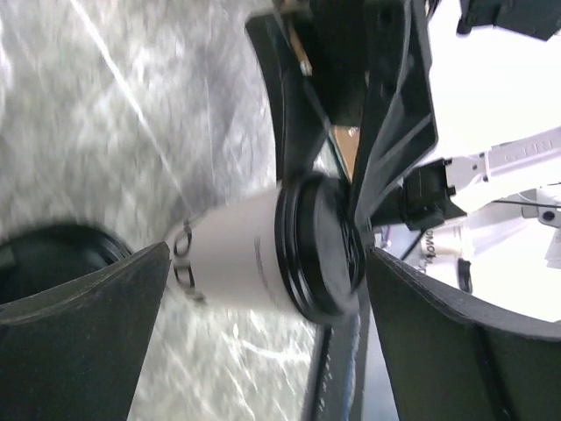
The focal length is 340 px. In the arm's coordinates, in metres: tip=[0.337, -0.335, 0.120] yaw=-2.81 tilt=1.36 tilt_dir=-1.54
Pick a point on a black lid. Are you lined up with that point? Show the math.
Black lid: pixel (320, 252)
Where the gripper would land if lowered straight down: (125, 272)
Offset right in the picture ≈ 0.025 m
Offset up in the picture ≈ 0.003 m
Picture right, in the arm's axes = (cos(yaw), sin(yaw)) = (cos(-2.81), sin(-2.81)) = (-0.946, -0.326)
Picture up, in the arm's axes = (-sin(yaw), cos(yaw)) = (0.326, -0.946)
Move = offset right × picture right + offset up × picture up = 0.025 × (-0.946, -0.326) + 0.003 × (0.326, -0.946) = (-0.023, -0.011) m
Target = tip + move = (0.337, -0.335) + (-0.023, -0.011) = (0.314, -0.346) m
Length of the move = √((-0.023)² + (-0.011)²) = 0.025 m
Lined up (within 0.02 m)? 0.025 ≥ 0.02, so no
